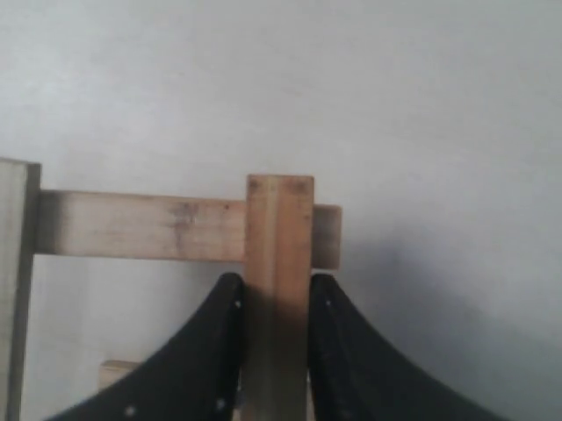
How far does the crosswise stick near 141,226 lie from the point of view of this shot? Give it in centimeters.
10.7cm
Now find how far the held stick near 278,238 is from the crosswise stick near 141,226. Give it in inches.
1.4in
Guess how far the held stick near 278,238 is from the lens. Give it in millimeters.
98mm
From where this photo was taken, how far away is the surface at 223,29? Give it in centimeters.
17.6cm
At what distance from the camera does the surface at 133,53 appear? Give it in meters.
0.180m
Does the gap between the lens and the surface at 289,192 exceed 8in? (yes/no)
no
